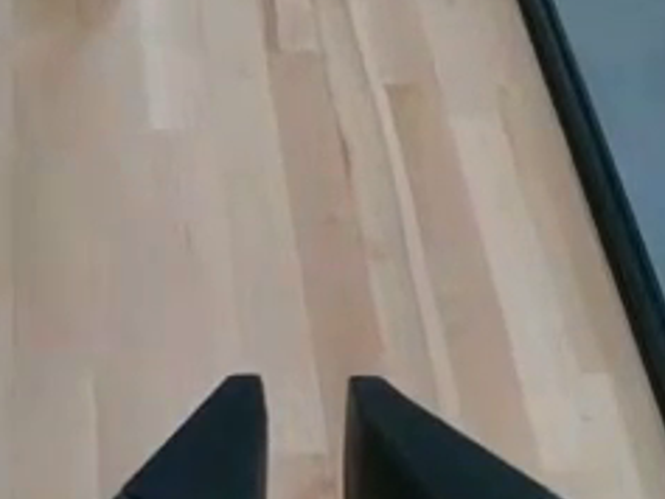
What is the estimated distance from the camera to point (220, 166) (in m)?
0.633

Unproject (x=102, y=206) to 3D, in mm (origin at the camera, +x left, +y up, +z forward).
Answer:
(153, 29, 585)

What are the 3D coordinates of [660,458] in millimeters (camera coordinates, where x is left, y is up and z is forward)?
(-215, -139, 631)

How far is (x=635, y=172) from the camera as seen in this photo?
202.9 cm

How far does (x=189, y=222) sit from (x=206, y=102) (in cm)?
10.6

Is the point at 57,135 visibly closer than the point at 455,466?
No

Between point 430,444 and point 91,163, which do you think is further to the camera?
point 91,163

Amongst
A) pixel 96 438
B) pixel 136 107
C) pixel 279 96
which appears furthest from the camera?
pixel 279 96

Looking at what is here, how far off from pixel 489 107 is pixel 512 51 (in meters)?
0.071

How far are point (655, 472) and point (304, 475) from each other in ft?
0.793

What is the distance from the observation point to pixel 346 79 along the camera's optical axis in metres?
0.713

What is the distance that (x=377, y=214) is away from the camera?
656mm

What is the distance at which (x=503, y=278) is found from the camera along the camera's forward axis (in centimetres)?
66.4

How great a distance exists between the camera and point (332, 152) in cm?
67.1

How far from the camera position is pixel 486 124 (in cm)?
73.5

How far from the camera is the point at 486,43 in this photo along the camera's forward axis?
783mm

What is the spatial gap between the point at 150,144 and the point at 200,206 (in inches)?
2.31

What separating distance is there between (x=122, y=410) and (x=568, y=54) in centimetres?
48.7

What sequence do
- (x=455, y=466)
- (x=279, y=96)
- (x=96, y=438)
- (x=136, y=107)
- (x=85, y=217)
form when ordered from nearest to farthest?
1. (x=455, y=466)
2. (x=96, y=438)
3. (x=85, y=217)
4. (x=136, y=107)
5. (x=279, y=96)

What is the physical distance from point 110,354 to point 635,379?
362 mm

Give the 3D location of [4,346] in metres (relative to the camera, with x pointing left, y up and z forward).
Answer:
(0.195, -0.057, 0.516)

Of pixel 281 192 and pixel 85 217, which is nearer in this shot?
pixel 85 217

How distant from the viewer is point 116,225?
0.581m
